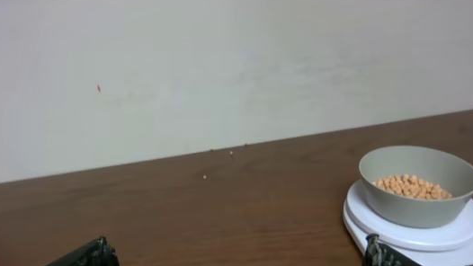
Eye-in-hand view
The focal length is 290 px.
The bowl at 435,165 lies ahead of the gripper tips, along the gripper axis, by 24.3 cm.
The distance between the lens and the scale at 466,250 is 29.4 cm.
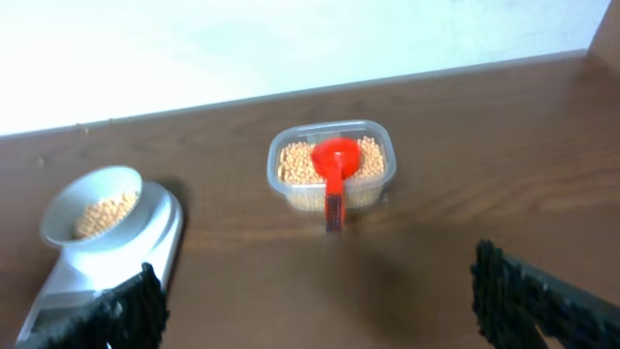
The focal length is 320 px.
The bowl at 110,180 lies ahead of the gripper tips, along the gripper axis, by 31.0 cm.
The distance between the lens and the white scale at 87,272 is 37.5 cm.
